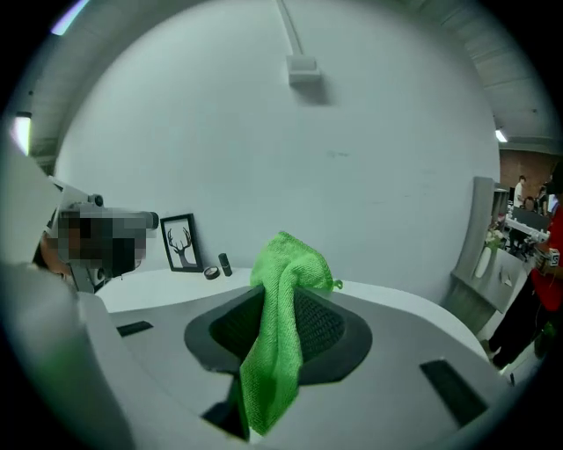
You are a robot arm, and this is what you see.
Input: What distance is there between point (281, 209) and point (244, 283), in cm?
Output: approximately 23.8 centimetres
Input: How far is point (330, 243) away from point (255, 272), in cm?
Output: approximately 35.1 centimetres
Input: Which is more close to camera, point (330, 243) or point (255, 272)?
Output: point (255, 272)
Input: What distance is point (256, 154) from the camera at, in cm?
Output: approximately 34.1 centimetres
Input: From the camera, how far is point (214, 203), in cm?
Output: approximately 38.3 centimetres
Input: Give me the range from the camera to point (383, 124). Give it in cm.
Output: approximately 30.0 centimetres
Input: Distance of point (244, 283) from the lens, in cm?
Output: approximately 35.4 centimetres
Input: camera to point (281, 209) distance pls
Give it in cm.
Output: approximately 38.6 centimetres
